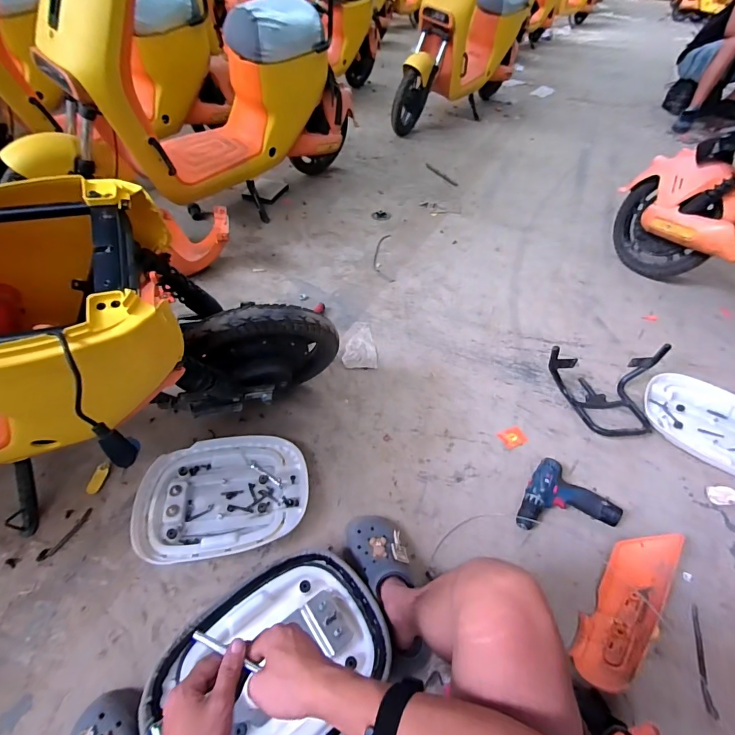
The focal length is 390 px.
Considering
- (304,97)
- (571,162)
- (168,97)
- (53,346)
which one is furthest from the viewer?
(571,162)

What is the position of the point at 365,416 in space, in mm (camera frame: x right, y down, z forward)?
(-5, 130, 1038)

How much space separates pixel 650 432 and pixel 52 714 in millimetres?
1348

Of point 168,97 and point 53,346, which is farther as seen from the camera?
point 168,97

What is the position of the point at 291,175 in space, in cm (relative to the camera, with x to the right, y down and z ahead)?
(-37.1, -93.8, 191.1)

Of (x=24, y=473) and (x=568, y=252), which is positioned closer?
(x=24, y=473)

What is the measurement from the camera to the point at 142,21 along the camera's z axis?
1462 millimetres

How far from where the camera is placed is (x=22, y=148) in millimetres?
1054

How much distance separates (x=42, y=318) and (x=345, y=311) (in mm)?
795

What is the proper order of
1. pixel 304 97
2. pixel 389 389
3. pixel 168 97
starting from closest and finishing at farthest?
pixel 389 389
pixel 304 97
pixel 168 97

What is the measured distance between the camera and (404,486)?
0.910 m

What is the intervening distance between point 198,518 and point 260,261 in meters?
0.961

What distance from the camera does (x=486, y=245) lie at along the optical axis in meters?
1.596

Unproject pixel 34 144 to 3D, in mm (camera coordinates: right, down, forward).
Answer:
(-912, -611, 1072)

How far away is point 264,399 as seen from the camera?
0.877m

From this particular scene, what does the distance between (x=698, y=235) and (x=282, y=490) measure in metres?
1.460

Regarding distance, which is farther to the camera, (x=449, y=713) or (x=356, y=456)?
(x=356, y=456)

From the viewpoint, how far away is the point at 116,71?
102.7 cm

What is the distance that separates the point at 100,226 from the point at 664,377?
135.4 centimetres

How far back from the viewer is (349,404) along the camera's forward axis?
3.487ft

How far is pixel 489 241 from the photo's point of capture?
63.62 inches

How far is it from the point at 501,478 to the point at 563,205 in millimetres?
1504

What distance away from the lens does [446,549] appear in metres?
0.823
